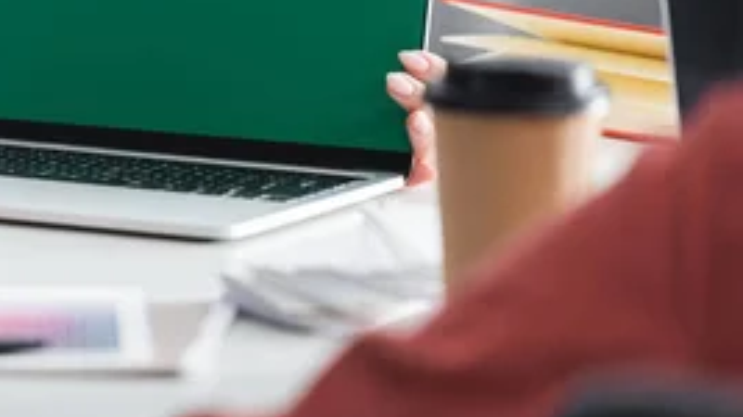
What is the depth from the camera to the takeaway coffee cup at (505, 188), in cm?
266.2
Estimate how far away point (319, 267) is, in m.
2.724
